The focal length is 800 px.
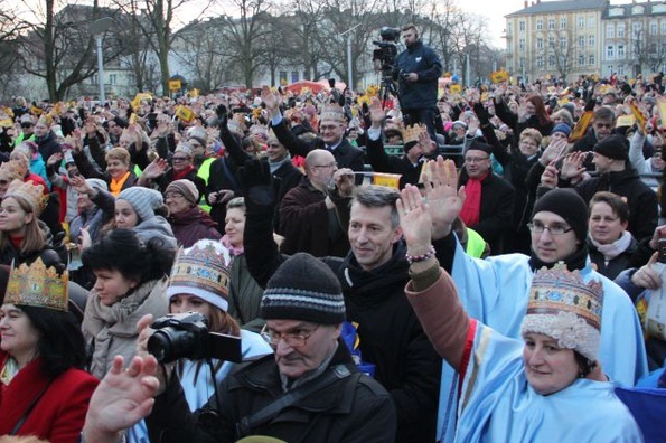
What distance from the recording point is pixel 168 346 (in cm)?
225

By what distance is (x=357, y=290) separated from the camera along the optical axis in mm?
3567

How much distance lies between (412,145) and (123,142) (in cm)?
348

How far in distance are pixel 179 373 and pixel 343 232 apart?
241 cm

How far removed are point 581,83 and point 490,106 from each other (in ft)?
59.0

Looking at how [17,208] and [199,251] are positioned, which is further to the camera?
[17,208]

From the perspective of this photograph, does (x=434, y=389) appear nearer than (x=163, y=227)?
Yes

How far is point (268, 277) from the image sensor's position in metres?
3.97

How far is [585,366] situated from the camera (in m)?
2.80

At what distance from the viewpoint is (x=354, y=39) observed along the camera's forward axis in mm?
67438

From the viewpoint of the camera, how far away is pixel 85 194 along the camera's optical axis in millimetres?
6191

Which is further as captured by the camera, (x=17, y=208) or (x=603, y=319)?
(x=17, y=208)

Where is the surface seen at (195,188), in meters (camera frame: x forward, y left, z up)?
(6.33, 1.10, 0.26)

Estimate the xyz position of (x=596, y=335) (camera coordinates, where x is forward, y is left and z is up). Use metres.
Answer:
(2.81, -0.91, -0.39)

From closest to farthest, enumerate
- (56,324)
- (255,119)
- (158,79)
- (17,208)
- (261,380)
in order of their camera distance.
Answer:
(261,380) → (56,324) → (17,208) → (255,119) → (158,79)

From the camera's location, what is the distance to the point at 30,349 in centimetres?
320

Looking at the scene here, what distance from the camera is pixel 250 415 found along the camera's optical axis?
266cm

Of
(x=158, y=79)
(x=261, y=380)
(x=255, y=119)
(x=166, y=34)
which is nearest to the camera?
(x=261, y=380)

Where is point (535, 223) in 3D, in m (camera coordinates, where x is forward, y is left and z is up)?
(4.01, -1.01, -0.01)

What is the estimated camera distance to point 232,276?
4522mm

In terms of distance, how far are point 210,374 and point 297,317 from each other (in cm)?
75

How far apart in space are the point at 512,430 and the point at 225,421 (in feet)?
3.26

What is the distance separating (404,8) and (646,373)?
234 ft
